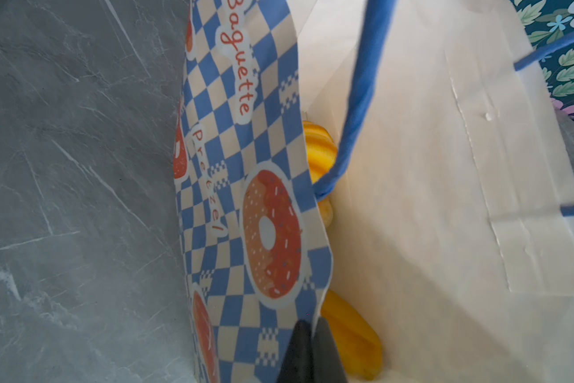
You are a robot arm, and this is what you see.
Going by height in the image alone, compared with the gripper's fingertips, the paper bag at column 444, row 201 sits higher.
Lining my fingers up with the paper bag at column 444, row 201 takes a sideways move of 9.4 cm right.
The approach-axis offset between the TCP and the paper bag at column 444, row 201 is 11.6 cm.
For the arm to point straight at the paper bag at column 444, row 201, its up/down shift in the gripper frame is 2.8 cm down.
